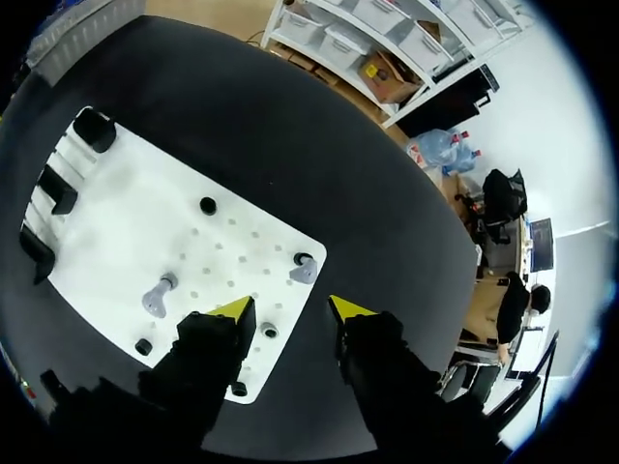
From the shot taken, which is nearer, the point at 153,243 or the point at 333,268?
the point at 153,243

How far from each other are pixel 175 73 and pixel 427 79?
134.8 cm

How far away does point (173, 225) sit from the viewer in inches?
5.01

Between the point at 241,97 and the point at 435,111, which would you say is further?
the point at 435,111

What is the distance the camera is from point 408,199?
225mm

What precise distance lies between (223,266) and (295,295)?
0.192 feet

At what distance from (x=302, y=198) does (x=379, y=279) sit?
112 millimetres

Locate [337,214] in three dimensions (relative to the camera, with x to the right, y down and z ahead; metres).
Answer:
(0.036, -0.010, 0.184)

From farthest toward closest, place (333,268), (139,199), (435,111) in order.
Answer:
(435,111) > (333,268) > (139,199)

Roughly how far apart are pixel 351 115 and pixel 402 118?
1.59 meters

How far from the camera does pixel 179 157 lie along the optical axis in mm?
142

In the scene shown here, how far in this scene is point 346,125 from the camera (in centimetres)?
20.8

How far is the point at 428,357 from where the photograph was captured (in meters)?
0.21

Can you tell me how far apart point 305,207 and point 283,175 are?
0.108 ft

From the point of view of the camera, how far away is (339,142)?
199mm

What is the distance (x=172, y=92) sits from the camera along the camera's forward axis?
14.3 cm

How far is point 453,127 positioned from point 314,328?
1666mm

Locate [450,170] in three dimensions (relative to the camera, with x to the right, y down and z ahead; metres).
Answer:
(1.384, -0.495, 1.425)

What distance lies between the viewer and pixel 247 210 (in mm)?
149

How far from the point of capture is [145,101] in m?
0.13

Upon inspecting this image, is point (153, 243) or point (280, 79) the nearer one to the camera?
point (153, 243)

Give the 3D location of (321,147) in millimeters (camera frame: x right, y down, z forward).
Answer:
(24, -76, 190)

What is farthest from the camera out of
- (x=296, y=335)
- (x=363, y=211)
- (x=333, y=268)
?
(x=363, y=211)
